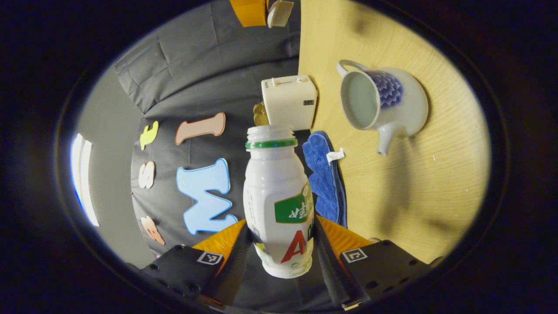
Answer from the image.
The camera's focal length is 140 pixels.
What is the depth separation between the point at (x=264, y=250) and the point at (x=174, y=222), the farther of the two in millimetres? A rough figure will do.
396 mm
Camera-to-point at (x=321, y=245) range in millimetres? A rough figure will do.
85 mm
Is the point at (x=336, y=126) nearer to the point the photo was taken from than the point at (x=232, y=165)? Yes or no?
yes
Give me the range from the camera to the point at (x=281, y=146). Measure in millimetres. A rough figure will do.
93 mm
Please report the distance between the lens and the point at (x=236, y=218). Measure in millimetres. A rough figure will do.
477 mm
Roughly how far is the point at (x=174, y=222) from the point at (x=281, y=146) in the actual scene in millimetres? A rough figure will do.
774 mm
